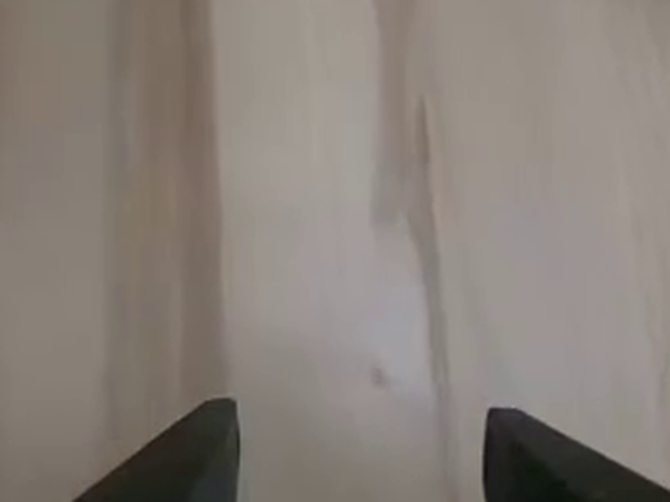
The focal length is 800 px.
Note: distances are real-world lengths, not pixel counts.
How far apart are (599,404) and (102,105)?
0.126m

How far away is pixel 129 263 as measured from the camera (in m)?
0.167

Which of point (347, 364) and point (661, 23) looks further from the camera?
point (661, 23)

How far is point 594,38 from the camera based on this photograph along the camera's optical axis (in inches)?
7.66

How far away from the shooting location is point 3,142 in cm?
16.9

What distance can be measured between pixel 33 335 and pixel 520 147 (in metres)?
0.114

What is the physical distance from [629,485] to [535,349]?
0.095 m

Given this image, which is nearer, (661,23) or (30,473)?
(30,473)

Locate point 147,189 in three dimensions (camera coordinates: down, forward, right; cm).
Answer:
(-1.3, 17.1, -4.1)

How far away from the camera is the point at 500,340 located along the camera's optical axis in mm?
174

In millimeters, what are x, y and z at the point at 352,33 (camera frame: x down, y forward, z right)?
(-49, 186, 4)

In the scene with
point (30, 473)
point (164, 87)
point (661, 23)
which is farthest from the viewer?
point (661, 23)

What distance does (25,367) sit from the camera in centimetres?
15.9

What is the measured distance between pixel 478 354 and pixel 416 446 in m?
0.024

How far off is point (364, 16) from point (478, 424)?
0.312ft

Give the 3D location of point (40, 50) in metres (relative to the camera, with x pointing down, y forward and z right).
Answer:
(-0.044, 0.175, -0.065)

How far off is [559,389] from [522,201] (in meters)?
0.042

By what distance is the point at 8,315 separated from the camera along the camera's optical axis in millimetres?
161

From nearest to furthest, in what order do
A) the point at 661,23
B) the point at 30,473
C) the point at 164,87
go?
the point at 30,473, the point at 164,87, the point at 661,23

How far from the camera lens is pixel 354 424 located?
0.544 ft

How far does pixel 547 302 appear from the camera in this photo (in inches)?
7.00

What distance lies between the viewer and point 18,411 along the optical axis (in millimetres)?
157
